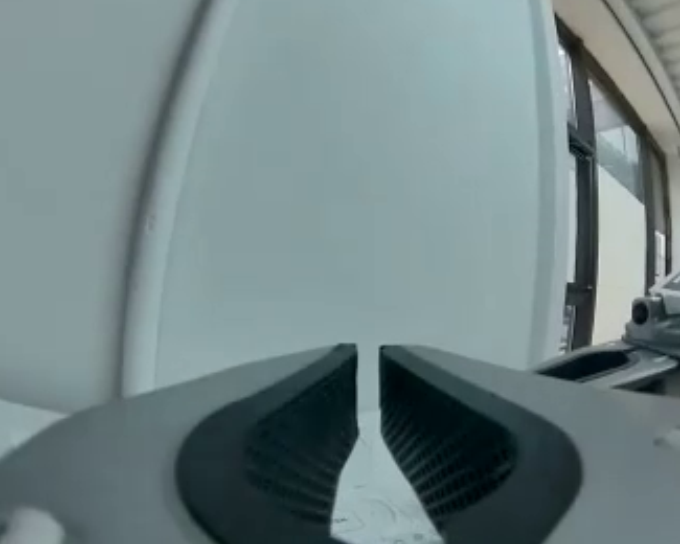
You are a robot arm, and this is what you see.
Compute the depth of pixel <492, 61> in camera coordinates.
~65.0 cm.
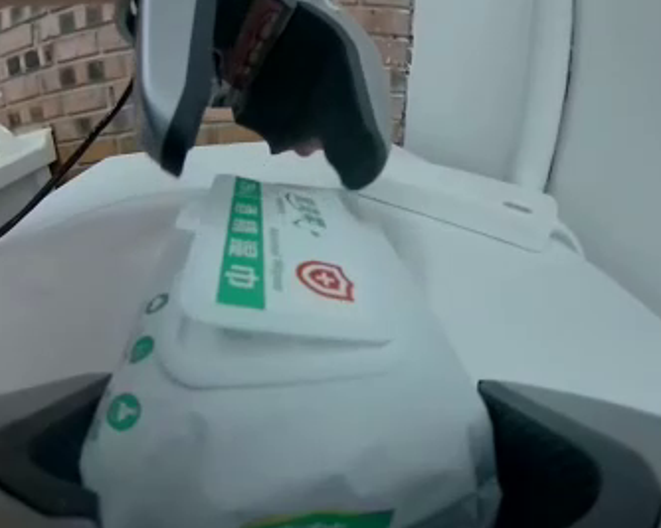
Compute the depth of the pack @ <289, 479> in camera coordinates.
~6.1 cm.
